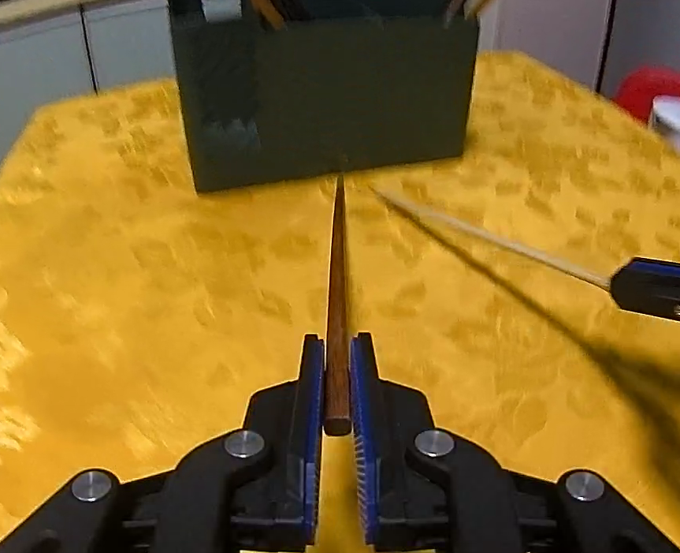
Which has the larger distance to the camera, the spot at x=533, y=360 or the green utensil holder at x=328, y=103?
green utensil holder at x=328, y=103
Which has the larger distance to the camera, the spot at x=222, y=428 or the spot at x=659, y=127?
spot at x=659, y=127
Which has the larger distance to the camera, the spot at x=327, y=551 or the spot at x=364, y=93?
spot at x=364, y=93
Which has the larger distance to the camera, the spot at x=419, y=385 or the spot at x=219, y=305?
spot at x=219, y=305
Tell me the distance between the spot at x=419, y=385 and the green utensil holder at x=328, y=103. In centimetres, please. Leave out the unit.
19.4
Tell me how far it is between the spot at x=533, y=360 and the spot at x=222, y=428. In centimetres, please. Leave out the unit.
14.9
